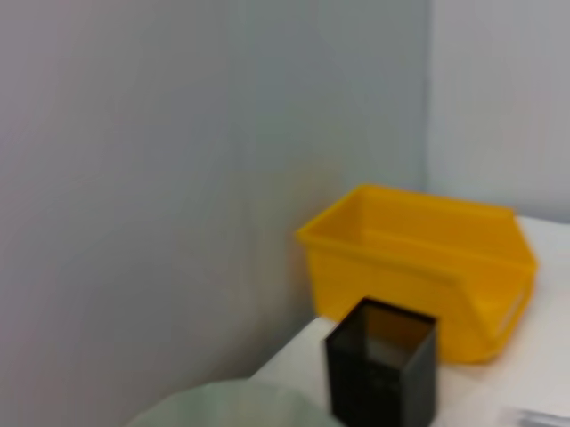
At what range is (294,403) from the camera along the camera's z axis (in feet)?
1.530

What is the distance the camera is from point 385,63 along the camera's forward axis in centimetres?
72.3

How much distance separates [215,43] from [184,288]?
230mm

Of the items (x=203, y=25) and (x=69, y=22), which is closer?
(x=69, y=22)

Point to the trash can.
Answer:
(419, 258)

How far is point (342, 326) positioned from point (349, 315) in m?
0.014

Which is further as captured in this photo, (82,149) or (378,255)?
(378,255)

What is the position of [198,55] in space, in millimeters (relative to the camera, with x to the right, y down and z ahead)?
(-71, -140, 476)

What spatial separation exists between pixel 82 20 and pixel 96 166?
107 millimetres

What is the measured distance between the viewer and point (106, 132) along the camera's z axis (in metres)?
0.421

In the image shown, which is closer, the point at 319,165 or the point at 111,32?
the point at 111,32

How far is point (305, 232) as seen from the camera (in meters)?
0.591

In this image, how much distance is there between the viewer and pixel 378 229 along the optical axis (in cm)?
68.2

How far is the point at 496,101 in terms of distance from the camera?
0.794 meters

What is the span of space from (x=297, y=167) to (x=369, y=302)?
0.195 m

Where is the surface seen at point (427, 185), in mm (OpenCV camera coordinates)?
(249, -51, 910)

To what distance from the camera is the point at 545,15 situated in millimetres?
713

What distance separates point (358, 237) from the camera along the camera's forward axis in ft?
2.248
